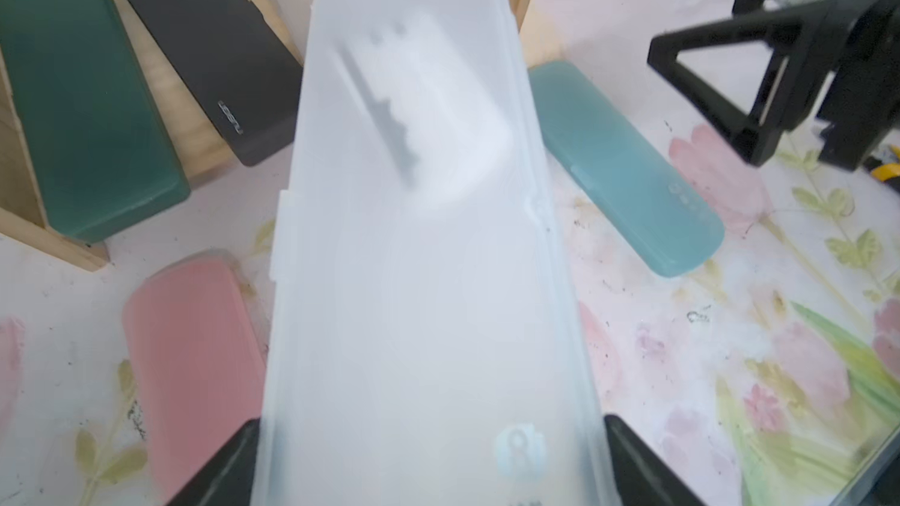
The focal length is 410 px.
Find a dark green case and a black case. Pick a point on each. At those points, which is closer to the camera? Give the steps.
Dark green case: pixel (108, 169), depth ≈ 24.1 cm
Black case: pixel (240, 72), depth ≈ 27.4 cm
Depths: 24.1 < 27.4
Answer: dark green case
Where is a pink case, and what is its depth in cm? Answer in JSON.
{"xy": [196, 354], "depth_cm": 27.3}
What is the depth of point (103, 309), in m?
0.296
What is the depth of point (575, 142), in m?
0.365
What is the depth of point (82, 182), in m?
0.237
